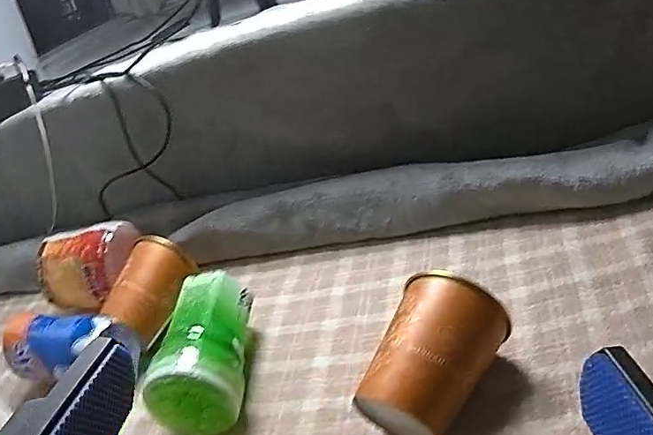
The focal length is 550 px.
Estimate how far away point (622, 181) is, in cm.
39.8
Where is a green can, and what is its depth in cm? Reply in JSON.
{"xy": [193, 386], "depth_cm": 31.4}
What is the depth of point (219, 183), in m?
0.538
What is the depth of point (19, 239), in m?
0.630
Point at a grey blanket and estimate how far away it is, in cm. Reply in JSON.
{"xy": [635, 163], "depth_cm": 39.5}
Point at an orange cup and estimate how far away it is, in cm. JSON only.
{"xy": [448, 330], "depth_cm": 28.8}
